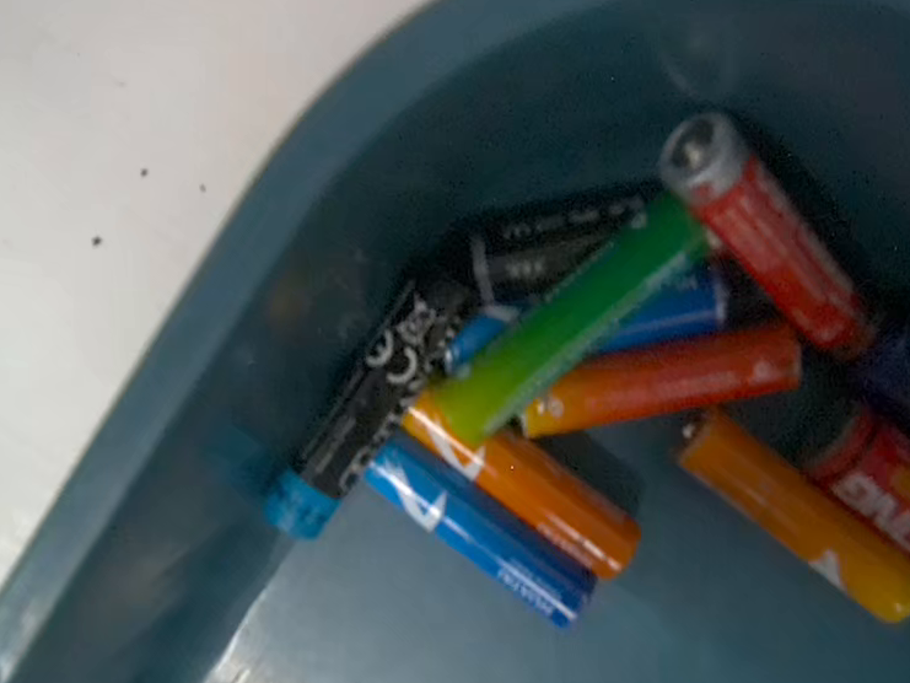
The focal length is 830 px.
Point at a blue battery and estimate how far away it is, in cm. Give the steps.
Pixel: (435, 496)
Endpoints: (377, 455), (584, 606)
Apparent size = √((584 − 377)² + (606 − 455)²) = 256 px
True size ≈ 4.0 cm
Depth = focal length × true size / apparent size = 830 × 4.0 / 256 = 13.0 cm
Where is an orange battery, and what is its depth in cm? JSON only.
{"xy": [722, 455], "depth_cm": 12.8}
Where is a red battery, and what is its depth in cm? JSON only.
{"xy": [877, 471], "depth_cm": 12.3}
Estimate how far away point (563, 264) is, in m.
0.123
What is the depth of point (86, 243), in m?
0.135
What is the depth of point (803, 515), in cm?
12.8
